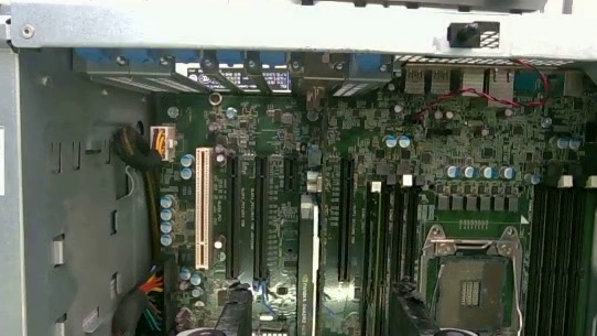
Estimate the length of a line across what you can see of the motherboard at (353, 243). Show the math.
True size ≈ 26.8 cm
Edges: (172, 252), (533, 235)
Size in pixels = √((533 − 172)² + (252 − 235)²) = 361 px
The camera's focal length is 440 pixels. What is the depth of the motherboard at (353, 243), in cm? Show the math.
Distance from the camera = focal length × true size / size in pixels = 440 × 26.8 / 361 = 32.7 cm
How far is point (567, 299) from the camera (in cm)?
32.3
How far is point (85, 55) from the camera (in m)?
0.19
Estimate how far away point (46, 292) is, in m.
0.19
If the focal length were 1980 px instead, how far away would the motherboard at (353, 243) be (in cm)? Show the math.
Distance from the camera = focal length × true size / size in pixels = 1980 × 26.8 / 361 = 147.0 cm
